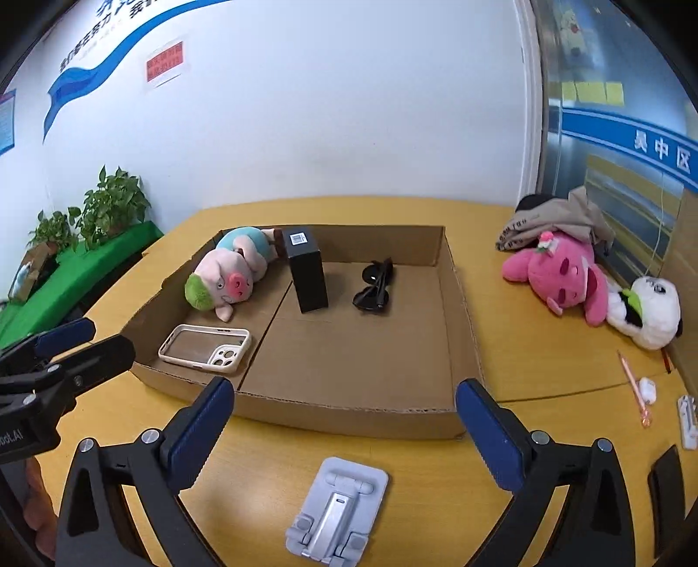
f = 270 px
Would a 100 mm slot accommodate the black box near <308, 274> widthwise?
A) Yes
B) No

A) Yes

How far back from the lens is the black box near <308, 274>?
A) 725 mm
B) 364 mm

B) 364 mm

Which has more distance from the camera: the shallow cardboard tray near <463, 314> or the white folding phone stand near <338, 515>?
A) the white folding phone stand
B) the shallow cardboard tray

B) the shallow cardboard tray

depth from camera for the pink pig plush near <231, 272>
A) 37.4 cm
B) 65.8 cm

A) 37.4 cm

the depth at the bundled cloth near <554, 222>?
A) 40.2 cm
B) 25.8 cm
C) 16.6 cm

A) 40.2 cm

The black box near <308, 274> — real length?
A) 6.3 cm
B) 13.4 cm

B) 13.4 cm

